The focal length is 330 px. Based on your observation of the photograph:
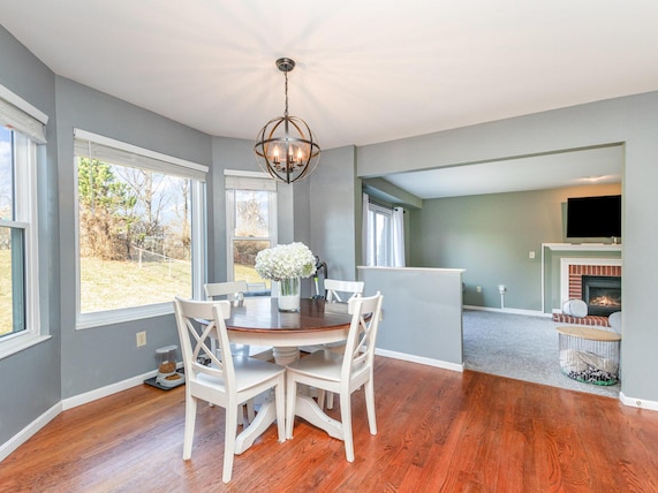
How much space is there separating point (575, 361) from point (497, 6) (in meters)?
3.09

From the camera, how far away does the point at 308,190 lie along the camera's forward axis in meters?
4.07

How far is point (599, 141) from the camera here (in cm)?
264

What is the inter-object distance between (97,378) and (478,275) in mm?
6299

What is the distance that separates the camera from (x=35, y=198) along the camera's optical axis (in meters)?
2.23

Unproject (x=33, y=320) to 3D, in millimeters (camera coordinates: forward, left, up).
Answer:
(2205, 1995, -502)

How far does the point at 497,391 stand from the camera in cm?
281

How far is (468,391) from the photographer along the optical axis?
2.81 metres

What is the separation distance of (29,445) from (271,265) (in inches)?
71.0

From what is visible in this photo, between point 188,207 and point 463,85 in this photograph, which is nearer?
point 463,85

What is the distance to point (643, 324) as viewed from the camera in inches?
98.1

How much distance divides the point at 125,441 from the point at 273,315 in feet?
3.89

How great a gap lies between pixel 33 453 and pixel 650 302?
4.28 meters

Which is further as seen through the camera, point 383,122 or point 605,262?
point 605,262

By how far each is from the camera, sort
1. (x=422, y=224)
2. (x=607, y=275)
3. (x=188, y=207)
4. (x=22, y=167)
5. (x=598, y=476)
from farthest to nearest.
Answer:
(x=422, y=224), (x=607, y=275), (x=188, y=207), (x=22, y=167), (x=598, y=476)

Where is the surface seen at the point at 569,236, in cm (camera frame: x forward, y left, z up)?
(558, -414, 17)

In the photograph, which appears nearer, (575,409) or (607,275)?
(575,409)

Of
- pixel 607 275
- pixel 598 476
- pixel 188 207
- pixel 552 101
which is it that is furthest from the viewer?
pixel 607 275

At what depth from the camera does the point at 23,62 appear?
79.3 inches

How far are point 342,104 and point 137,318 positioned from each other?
255cm

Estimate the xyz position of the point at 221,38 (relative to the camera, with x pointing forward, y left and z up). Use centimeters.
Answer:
(187, 62, 120)

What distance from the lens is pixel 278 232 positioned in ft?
12.6

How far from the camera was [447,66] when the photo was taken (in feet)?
7.07
